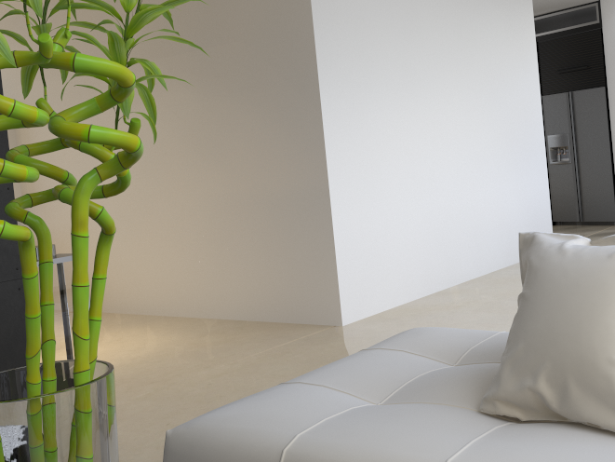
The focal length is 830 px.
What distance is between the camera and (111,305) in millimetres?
7660

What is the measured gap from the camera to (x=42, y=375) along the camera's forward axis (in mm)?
1171

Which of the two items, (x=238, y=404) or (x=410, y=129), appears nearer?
(x=238, y=404)

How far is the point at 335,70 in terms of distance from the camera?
235 inches

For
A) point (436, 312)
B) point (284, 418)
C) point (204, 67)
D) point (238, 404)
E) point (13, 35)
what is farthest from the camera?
point (204, 67)

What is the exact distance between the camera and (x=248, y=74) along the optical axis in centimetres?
623

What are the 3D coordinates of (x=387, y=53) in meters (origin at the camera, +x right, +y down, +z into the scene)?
(0.64, -1.41, 6.50)

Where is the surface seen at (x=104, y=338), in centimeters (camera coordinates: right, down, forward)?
(-155, 82, 645)

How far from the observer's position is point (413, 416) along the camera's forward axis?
2.21 meters

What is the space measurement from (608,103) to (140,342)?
704 centimetres

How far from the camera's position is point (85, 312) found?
1.05 m

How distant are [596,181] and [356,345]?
21.4 feet

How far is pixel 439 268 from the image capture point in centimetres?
702

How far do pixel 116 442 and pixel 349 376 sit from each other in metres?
1.64

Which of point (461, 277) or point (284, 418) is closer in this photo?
point (284, 418)

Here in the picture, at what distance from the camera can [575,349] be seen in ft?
6.48

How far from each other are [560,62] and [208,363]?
24.9ft

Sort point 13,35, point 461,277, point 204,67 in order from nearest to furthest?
point 13,35, point 204,67, point 461,277

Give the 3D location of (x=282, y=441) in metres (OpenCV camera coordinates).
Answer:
(-0.07, 0.55, 2.21)

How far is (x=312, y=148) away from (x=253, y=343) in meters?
1.43

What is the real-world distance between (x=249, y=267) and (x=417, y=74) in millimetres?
2133

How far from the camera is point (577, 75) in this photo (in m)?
10.7

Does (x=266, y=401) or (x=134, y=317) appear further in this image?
(x=134, y=317)
